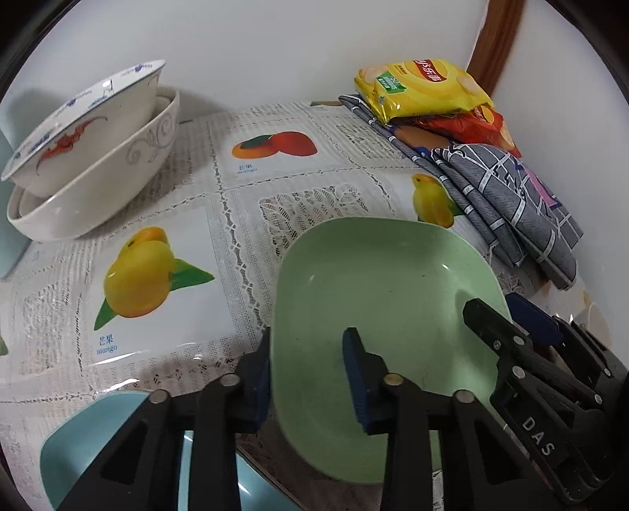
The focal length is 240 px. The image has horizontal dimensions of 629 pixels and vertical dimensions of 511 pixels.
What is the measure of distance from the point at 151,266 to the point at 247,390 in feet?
0.346

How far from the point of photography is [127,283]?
4.75 inches

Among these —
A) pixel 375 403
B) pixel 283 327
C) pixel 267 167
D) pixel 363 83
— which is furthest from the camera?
pixel 363 83

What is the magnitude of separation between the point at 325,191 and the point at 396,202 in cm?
6.3

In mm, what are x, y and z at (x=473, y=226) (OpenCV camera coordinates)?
(164, -48, 199)

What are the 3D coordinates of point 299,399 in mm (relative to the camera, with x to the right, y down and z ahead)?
(-5, 61, 105)

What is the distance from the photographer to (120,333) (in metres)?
0.108

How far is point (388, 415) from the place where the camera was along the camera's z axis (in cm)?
6.5

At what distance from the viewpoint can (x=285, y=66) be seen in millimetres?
238

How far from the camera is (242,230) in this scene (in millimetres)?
155

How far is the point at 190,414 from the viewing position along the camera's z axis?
6.3 centimetres

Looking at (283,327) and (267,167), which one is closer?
(283,327)

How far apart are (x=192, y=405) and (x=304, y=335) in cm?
6.8

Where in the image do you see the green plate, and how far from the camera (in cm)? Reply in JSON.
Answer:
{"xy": [385, 298], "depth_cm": 14.0}

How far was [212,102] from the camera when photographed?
24.2 centimetres

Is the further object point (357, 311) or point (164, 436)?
point (357, 311)

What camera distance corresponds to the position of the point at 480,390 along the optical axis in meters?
0.108

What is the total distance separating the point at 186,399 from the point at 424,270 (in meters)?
0.151
